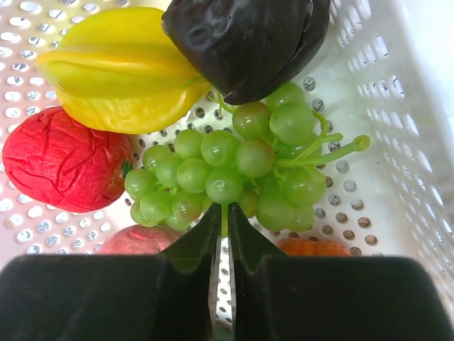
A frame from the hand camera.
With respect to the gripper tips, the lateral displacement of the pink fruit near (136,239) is 6 centimetres to the left.
